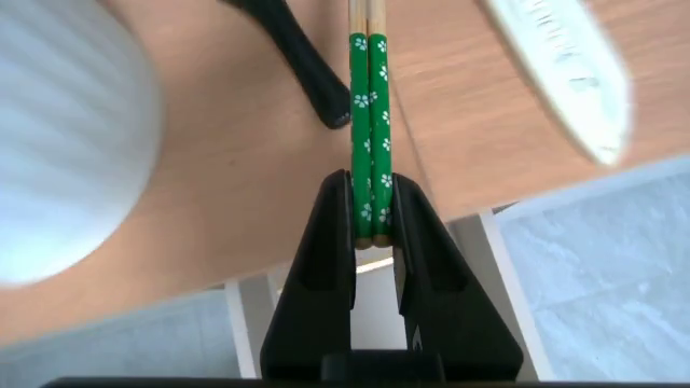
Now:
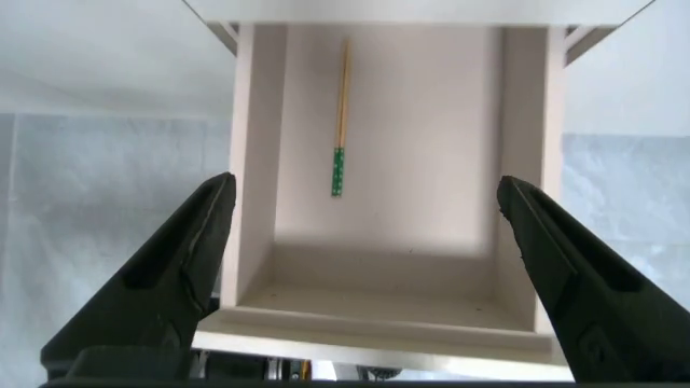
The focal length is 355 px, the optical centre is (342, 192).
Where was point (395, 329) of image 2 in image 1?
out of view
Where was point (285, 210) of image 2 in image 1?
out of view
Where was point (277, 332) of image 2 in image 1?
out of view
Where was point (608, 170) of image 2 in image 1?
[569, 231]
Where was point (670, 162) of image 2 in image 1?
[614, 207]
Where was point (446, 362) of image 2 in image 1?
out of view
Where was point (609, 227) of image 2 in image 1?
[594, 281]
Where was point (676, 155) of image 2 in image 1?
[617, 200]
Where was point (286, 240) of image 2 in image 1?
out of view
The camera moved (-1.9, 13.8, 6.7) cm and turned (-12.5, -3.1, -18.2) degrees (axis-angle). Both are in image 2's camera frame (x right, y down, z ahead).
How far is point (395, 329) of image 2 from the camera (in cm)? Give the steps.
Match in image 1: out of view, so can't triangulate
Depth by eye ~ 35.3 cm
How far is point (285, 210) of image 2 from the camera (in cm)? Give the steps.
Match in image 1: out of view, so can't triangulate
Depth by eye ~ 53.0 cm
